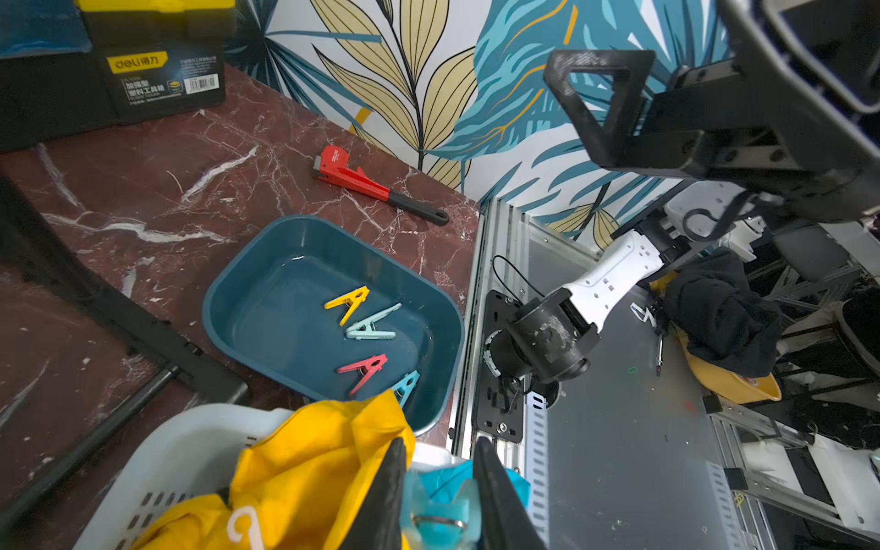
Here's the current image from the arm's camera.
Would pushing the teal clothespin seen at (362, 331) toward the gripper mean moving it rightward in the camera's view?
yes

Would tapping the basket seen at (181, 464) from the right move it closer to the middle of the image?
no

